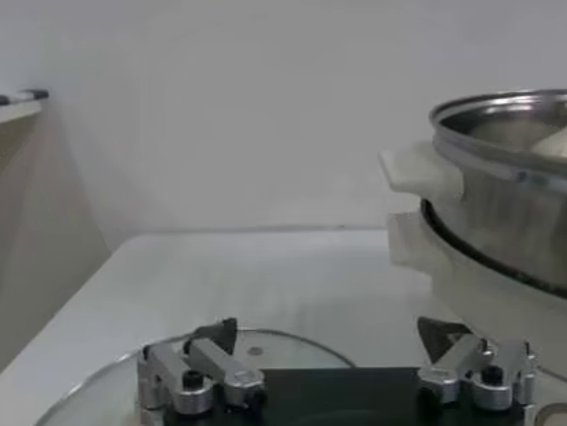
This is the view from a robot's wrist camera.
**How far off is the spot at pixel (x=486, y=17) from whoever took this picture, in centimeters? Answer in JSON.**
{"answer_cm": 55}

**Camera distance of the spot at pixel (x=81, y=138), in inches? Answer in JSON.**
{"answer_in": 26}

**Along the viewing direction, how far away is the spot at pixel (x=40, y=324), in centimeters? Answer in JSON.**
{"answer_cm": 79}

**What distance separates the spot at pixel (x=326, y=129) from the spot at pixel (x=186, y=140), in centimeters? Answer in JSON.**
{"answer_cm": 20}

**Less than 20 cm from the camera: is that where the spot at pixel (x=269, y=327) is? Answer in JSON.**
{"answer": false}

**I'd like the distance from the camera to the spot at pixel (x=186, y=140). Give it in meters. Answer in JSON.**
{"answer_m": 0.66}

